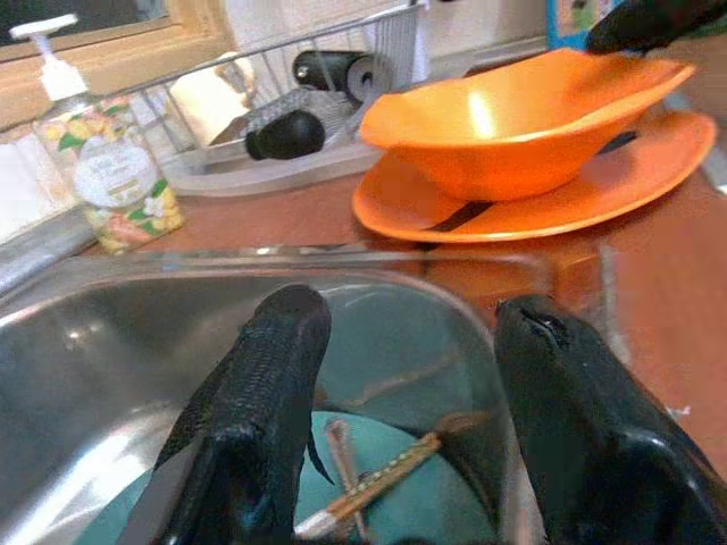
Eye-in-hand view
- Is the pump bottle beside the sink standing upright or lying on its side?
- The pump bottle is standing upright.
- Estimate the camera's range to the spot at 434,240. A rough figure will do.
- 246 millimeters.
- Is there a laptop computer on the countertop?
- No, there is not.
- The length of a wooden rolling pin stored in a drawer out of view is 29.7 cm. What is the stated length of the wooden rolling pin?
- 29.7 cm
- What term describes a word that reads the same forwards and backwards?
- A palindrome
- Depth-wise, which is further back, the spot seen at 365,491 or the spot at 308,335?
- The spot seen at 365,491.
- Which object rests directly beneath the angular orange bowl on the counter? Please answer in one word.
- Plate
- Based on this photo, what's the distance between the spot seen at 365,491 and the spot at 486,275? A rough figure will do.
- 152 millimeters.
